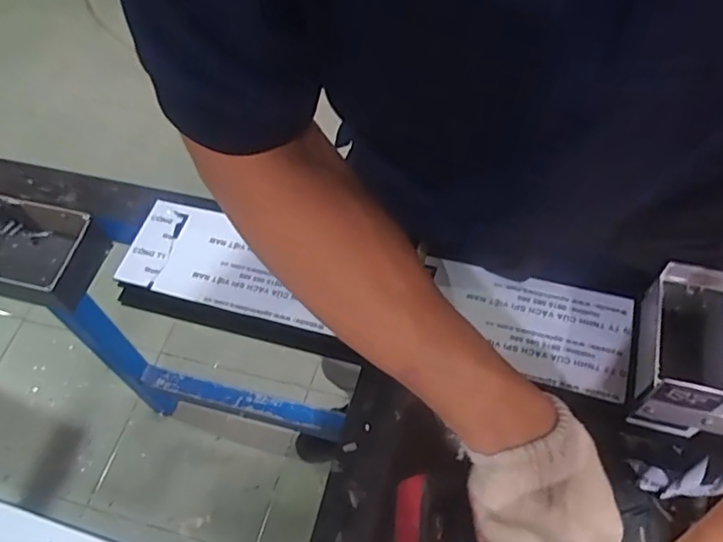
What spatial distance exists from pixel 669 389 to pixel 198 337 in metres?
1.266

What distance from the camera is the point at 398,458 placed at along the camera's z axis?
0.474 meters

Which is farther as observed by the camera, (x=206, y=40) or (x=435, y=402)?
(x=435, y=402)

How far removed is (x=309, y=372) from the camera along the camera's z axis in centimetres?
140.6

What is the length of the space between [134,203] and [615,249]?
501mm

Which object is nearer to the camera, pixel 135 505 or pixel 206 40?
pixel 206 40

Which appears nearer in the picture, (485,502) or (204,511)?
(485,502)

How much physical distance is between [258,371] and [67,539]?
1024mm

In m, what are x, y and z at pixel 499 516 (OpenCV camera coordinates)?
(0.090, 0.160, 0.349)

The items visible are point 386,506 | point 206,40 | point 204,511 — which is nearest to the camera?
point 206,40

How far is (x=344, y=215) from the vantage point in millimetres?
338

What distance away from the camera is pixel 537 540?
344mm

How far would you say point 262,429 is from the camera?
1305 mm

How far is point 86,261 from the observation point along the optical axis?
2.093 feet

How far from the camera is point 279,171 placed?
0.320 m

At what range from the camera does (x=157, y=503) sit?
1.225 m

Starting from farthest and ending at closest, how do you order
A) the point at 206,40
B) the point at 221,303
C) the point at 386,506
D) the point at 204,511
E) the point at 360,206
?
the point at 204,511 → the point at 221,303 → the point at 386,506 → the point at 360,206 → the point at 206,40

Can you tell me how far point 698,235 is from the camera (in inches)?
15.81

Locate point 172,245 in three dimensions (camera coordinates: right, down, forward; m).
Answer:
(-0.180, -0.021, 0.546)

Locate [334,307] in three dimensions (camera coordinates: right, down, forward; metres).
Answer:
(-0.017, 0.025, 0.357)

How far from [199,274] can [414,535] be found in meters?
0.298

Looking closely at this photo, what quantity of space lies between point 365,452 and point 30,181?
504 millimetres

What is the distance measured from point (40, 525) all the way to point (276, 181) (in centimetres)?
32.1
